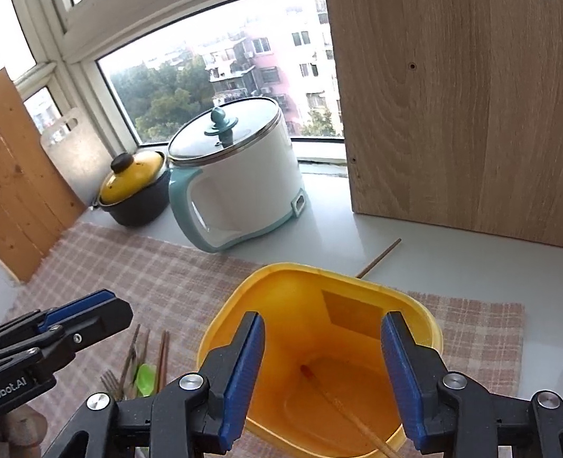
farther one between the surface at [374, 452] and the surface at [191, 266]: The surface at [191, 266].
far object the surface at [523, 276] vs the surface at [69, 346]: The surface at [523, 276].
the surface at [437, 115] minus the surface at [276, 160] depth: -0.11 meters.
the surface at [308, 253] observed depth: 0.43 meters.
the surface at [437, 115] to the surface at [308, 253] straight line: 0.24 meters.
